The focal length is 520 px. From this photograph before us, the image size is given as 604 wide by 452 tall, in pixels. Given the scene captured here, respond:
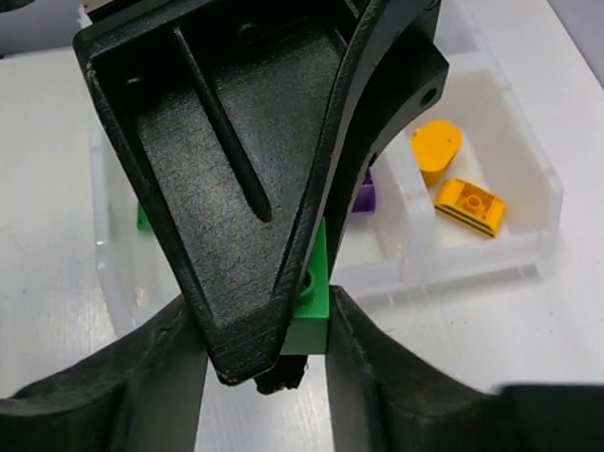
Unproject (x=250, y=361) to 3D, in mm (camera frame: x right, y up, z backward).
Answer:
(-11, -29, -108)

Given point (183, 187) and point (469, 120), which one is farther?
point (469, 120)

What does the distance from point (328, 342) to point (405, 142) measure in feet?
1.047

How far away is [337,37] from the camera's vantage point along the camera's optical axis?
0.419 ft

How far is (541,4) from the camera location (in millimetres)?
626

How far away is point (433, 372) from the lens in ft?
0.282

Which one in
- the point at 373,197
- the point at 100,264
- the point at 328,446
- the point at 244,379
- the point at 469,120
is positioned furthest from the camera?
the point at 469,120

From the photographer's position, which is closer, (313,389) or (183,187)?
(183,187)

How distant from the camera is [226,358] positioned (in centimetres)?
10.9

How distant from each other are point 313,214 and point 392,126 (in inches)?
2.76

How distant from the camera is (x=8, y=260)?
43.6cm

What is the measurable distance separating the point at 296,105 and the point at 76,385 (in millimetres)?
78

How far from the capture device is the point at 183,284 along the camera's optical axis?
0.114m

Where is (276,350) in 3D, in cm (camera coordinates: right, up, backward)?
(-0.5, -2.7, -11.0)

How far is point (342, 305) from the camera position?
0.407 feet

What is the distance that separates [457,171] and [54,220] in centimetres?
37.9

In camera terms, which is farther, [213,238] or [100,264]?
[100,264]

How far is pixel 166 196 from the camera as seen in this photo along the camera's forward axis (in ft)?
0.392

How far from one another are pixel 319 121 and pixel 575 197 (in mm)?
460

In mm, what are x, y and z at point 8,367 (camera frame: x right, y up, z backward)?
(-232, -112, -396)

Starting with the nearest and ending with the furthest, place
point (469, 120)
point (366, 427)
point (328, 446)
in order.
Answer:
point (366, 427)
point (328, 446)
point (469, 120)

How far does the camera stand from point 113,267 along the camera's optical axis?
0.366 m

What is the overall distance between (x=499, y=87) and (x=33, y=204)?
43.0 centimetres
